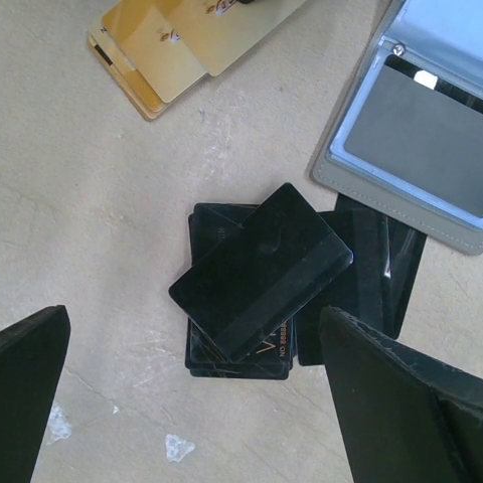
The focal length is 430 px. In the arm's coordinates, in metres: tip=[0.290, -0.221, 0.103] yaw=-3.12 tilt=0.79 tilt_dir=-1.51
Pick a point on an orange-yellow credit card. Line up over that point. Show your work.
Orange-yellow credit card: pixel (168, 65)
Going straight down, the gripper lands at: (204, 284)
Error right in the image ≈ -0.019 m
Error up in the image ≈ 0.111 m
Image right, in the arm's axes = (cos(yaw), sin(yaw)) = (cos(-3.12), sin(-3.12)) = (-1.000, -0.022)
Image up, in the arm's axes = (-sin(yaw), cos(yaw)) = (0.022, -1.000)
Move = error right × image right + error up × image up = -0.019 × (-1.000, -0.022) + 0.111 × (0.022, -1.000) = (0.021, -0.111) m
New position = tip + move = (0.290, -0.221) + (0.021, -0.111) = (0.311, -0.332) m
Distance to move = √(0.021² + (-0.111)²) = 0.113 m
Lined up before moving (within 0.02 m)? 0.113 ≥ 0.02, so no
